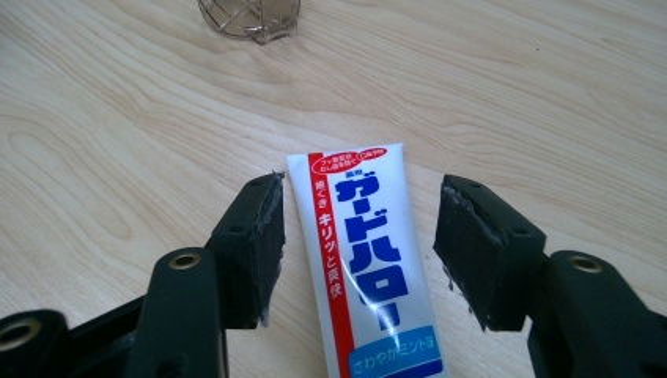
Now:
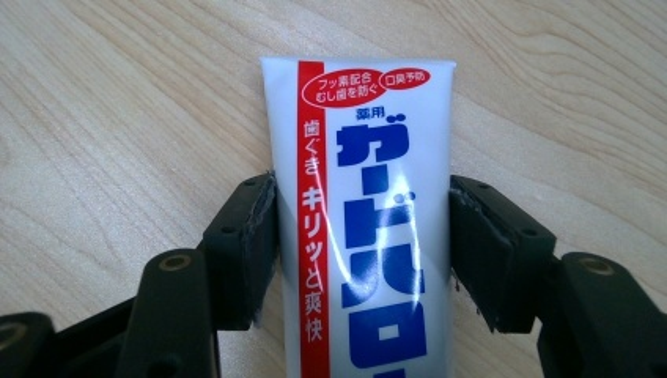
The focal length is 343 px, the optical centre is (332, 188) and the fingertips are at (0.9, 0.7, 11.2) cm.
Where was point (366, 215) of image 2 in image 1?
[359, 225]
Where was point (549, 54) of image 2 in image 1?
[463, 134]
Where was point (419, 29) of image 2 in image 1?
[378, 131]
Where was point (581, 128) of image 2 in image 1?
[496, 172]
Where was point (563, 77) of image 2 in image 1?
[476, 145]
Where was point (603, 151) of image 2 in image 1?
[515, 184]
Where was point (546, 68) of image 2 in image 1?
[463, 141]
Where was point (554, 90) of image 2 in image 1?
[472, 153]
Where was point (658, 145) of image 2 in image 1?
[551, 176]
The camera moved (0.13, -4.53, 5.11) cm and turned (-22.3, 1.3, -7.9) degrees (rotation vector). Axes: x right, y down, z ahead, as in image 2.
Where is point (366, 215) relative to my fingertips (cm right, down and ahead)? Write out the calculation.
In image 1: (359, 225)
Lens distortion: small
With the camera's turn undone = (359, 225) rotated by (22.3, -1.3, 7.9) degrees = (356, 92)
Disparity in y = 92 - 215 = -123 px
Pixels from centre = 92 - 188 = -96 px
Depth = (focal length · move down - pixels from centre · move ahead) / disparity = (343 · (-4.53) - (-96) · 5.11) / (-123) = (-1553.79 - (-490.56)) / (-123) = -1063.23 / (-123) = 8.6 cm
Right of the camera = (x - centre x) · depth / focal length = (366 - 332) · 8.6 / 343 = 0.9 cm
Down from the camera = (y - centre y) · depth / focal length = (215 - 188) · 8.6 / 343 = 0.7 cm
From the fingertips = (right, down, depth) - fingertips = (0.9, 0.7, 8.6) - (0.9, 0.7, 11.2) = (0.0, 0.0, -2.6) cm
Between the fingers? yes
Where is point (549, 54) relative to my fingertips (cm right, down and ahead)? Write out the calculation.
In image 1: (463, 134)
Lens distortion: small
With the camera's turn undone = (463, 134) rotated by (22.3, -1.3, 7.9) degrees = (489, 4)
Disparity in x = 489 - 549 = -60 px
Pixels from centre = 489 - 332 = 157 px
Depth = (focal length · move right - pixels from centre · move ahead) / disparity = (343 · 0.13 - 157 · 5.11) / (-60) = (44.59 - 802.27) / (-60) = -757.68 / (-60) = 12.6 cm
Right of the camera ≈ 8.1 cm
Down from the camera ≈ -5.0 cm
From the fingertips = (right, down, depth) - fingertips = (8.1, -5.0, 12.6) - (0.9, 0.7, 11.2) = (7.2, -5.7, 1.4) cm
Between the fingers? no
